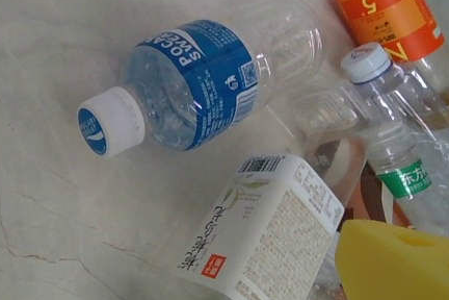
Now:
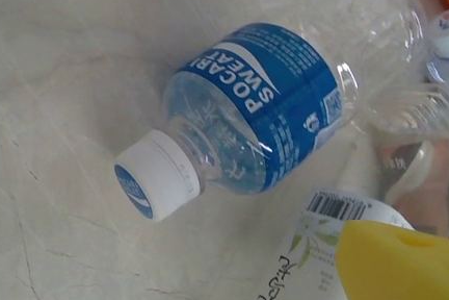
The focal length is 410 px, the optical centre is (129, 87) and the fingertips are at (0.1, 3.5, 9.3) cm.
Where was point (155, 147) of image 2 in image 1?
[113, 94]
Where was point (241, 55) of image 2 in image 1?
[179, 33]
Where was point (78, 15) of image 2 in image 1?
[57, 12]
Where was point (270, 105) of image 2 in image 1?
[198, 62]
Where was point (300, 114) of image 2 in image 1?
[222, 73]
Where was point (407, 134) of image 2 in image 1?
[326, 129]
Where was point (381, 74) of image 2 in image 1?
[290, 66]
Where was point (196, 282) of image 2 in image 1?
[146, 245]
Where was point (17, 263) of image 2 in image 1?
out of view
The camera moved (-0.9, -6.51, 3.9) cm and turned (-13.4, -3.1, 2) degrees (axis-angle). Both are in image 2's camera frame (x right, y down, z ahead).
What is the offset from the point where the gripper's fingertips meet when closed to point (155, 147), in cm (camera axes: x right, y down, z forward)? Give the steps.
Match in image 1: (113, 94)
Lens distortion: small
Without the rotation = (113, 94) rotated by (13.4, 3.1, -2) degrees = (134, -3)
Shift in y = -3 - 147 = -150 px
Pixels from centre = -3 - 87 = -90 px
Depth = (focal length * move down - pixels from centre * move ahead) / shift = (410 * (-6.51) - (-90) * 3.9) / (-150) = (-2669.1 - (-351)) / (-150) = -2318.1 / (-150) = 15.5 cm
Right of the camera = (x - centre x) * depth / focal length = (155 - 129) * 15.5 / 410 = 1.0 cm
Down from the camera = (y - centre y) * depth / focal length = (147 - 87) * 15.5 / 410 = 2.3 cm
From the fingertips = (right, down, depth) - fingertips = (1.0, 2.3, 15.5) - (0.1, 3.5, 9.3) = (0.9, -1.2, 6.2) cm
Would the fingertips close on that exact spot? no
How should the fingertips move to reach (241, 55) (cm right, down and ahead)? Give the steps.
Match in image 1: (179, 33)
Lens distortion: small
Without the rotation = (179, 33) rotated by (13.4, 3.1, -2) degrees = (202, -73)
Shift in y = -73 - 55 = -128 px
Pixels from centre = -73 - 87 = -160 px
Depth = (focal length * move down - pixels from centre * move ahead) / shift = (410 * (-6.51) - (-160) * 3.9) / (-128) = (-2669.1 - (-624)) / (-128) = -2045.1 / (-128) = 16.0 cm
Right of the camera = (x - centre x) * depth / focal length = (241 - 129) * 16.0 / 410 = 4.4 cm
Down from the camera = (y - centre y) * depth / focal length = (55 - 87) * 16.0 / 410 = -1.2 cm
From the fingertips = (right, down, depth) - fingertips = (4.4, -1.2, 16.0) - (0.1, 3.5, 9.3) = (4.3, -4.7, 6.7) cm
Would the fingertips close on that exact spot? no
